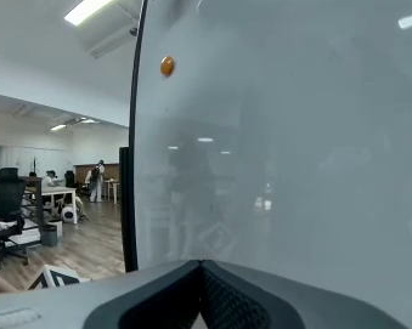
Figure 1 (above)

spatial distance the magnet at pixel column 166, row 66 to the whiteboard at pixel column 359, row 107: 0.280 metres.
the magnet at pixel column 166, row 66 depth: 0.288 metres.
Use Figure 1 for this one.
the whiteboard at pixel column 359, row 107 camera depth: 0.118 metres.
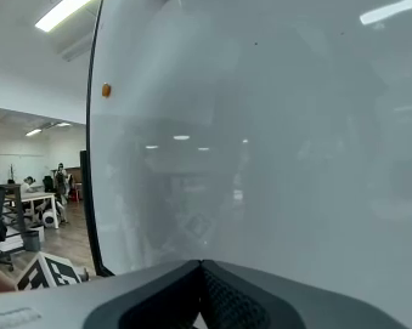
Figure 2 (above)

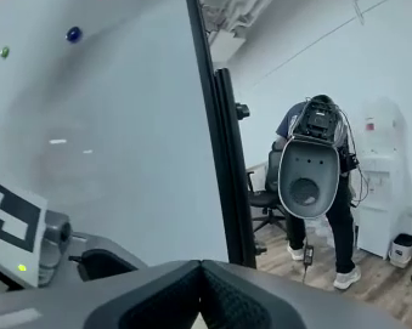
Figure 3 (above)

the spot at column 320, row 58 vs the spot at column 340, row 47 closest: The spot at column 340, row 47.
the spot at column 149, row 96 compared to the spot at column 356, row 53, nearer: The spot at column 149, row 96.
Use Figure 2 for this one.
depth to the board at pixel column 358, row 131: 0.124 metres.
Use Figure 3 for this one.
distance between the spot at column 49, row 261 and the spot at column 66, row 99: 0.289 metres.
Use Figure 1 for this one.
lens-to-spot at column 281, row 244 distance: 0.159 metres.
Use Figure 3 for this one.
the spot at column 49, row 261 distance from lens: 0.118 metres.
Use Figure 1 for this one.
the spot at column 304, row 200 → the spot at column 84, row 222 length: 4.203 metres.
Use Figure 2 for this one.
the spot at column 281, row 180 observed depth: 0.164 metres.
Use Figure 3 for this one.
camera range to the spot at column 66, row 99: 0.281 metres.
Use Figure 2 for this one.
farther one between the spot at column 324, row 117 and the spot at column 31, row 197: The spot at column 31, row 197.
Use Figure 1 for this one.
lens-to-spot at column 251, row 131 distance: 0.186 metres.
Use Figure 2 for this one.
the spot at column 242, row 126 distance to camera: 0.186 metres.
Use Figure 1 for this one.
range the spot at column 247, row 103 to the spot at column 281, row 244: 0.146 metres.
